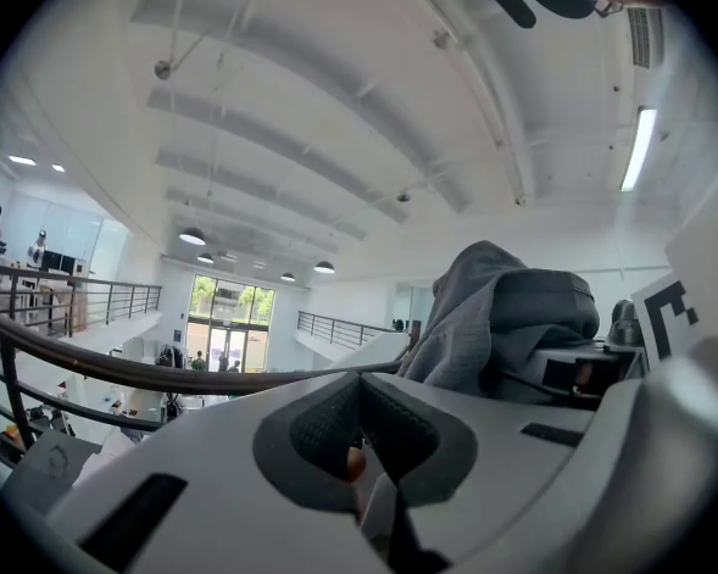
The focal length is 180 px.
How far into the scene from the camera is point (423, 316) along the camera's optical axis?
5.457m

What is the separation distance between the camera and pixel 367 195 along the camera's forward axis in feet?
11.658

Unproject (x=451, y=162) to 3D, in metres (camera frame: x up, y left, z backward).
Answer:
(1.899, -1.427, -2.313)

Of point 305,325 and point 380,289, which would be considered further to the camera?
point 305,325

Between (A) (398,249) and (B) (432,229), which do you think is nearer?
(B) (432,229)

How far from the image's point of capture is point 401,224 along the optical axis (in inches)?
172.67

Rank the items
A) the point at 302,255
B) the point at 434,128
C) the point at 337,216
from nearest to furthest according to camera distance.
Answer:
the point at 434,128 → the point at 337,216 → the point at 302,255

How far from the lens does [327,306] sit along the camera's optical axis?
20.049 feet

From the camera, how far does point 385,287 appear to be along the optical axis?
474.5 centimetres

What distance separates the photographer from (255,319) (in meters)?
6.062

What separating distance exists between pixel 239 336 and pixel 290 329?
1898 millimetres

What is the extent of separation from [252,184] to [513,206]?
17.407 feet

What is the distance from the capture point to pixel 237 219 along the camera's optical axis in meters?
4.144

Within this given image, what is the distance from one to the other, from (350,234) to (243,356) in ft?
18.468

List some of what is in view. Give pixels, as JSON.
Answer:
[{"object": "grey garment", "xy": [501, 316]}]

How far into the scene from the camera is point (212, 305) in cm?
542.3

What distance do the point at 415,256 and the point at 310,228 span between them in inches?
116.99

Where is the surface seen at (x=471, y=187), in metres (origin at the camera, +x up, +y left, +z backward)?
(1.761, -1.994, -2.717)
